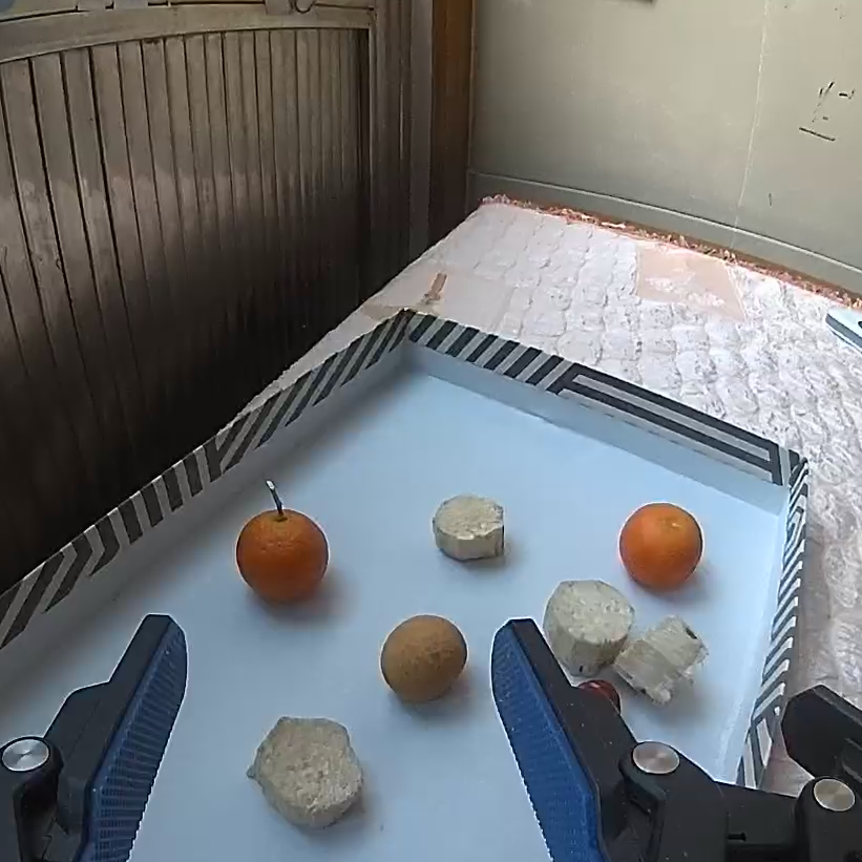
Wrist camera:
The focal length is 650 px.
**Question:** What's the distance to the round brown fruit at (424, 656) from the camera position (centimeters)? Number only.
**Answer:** 18.9

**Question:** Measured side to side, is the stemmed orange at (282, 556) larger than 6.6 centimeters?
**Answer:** no

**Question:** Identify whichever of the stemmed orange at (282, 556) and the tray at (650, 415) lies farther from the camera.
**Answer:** tray

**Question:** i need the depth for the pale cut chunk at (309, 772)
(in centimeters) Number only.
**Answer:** 16.6

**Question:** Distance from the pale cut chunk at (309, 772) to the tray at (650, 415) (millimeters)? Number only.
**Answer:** 226

